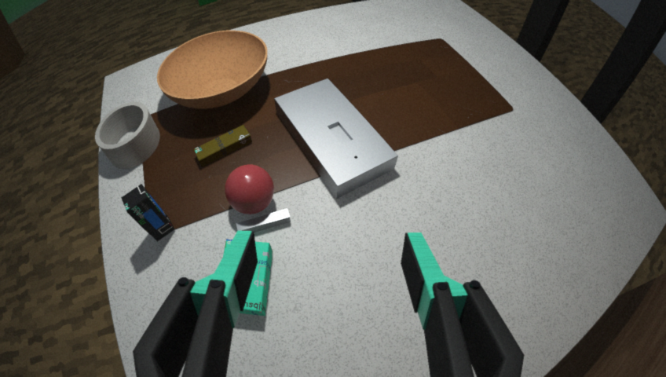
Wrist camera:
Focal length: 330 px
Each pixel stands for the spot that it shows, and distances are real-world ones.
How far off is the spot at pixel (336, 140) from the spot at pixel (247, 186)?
13 cm.
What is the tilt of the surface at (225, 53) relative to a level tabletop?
47°.
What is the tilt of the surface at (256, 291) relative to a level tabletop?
0°.
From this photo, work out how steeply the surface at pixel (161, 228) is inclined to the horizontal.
90°.
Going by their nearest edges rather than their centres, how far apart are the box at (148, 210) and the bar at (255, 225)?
8 cm.
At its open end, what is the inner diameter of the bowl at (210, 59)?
17 cm.
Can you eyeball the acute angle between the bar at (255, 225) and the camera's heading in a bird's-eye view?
68°.
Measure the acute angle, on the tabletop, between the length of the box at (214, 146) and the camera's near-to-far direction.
54°.
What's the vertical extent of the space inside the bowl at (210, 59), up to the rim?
6 cm.
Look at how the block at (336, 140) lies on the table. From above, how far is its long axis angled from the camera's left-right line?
59°.
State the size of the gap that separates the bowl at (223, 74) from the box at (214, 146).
4 cm.
